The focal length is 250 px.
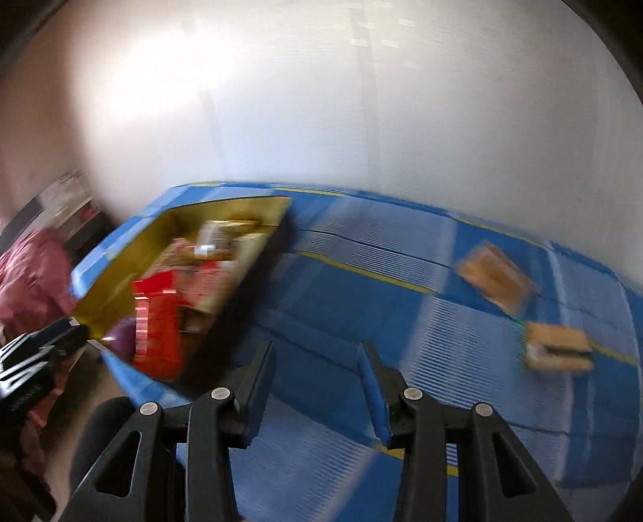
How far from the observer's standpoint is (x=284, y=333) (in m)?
0.222

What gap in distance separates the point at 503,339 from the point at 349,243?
0.210 m

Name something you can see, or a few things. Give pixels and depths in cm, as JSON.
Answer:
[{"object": "tray", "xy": [117, 281], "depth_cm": 30.9}]

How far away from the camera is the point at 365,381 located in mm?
92

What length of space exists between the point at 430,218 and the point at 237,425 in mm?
344

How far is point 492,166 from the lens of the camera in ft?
0.902

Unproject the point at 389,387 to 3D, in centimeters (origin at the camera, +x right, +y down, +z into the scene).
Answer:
(2.5, 3.8, 7.9)

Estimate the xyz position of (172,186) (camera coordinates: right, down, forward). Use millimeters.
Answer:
(-529, -344, 744)

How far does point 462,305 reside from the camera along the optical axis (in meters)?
0.212

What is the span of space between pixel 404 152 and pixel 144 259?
0.480 meters

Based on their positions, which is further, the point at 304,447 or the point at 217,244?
the point at 217,244

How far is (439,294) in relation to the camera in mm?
227

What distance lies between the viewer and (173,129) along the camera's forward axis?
53.8 centimetres

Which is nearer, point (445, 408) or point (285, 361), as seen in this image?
point (445, 408)

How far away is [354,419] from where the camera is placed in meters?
0.159

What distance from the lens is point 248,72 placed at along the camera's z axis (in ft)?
1.126

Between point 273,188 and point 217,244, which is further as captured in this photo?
point 273,188
